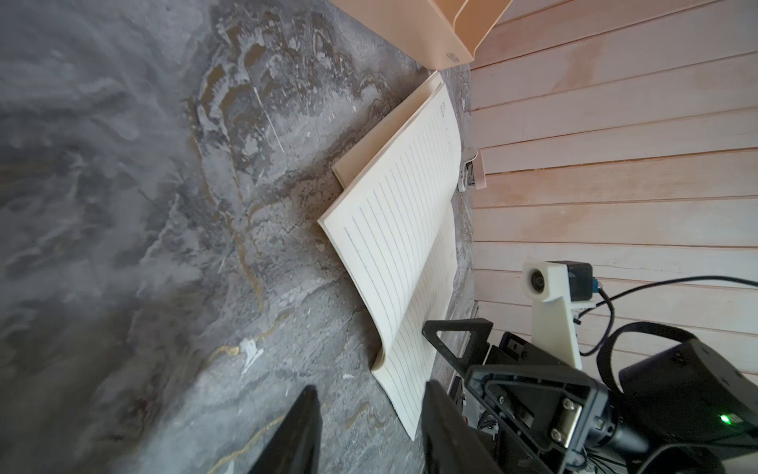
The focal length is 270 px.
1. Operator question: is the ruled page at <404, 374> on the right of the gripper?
Yes.
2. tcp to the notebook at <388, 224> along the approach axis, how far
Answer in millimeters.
About 91 mm.
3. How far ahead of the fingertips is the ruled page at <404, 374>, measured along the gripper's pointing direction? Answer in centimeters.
11.0 cm.
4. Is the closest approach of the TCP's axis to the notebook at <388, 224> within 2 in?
Yes.
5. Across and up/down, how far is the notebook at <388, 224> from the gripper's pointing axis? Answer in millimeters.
10 mm right, 22 mm up.
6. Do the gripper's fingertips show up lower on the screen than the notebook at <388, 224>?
Yes.
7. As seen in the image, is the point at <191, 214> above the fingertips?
Yes.
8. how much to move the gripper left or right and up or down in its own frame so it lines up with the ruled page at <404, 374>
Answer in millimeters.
30 mm right, 130 mm down.
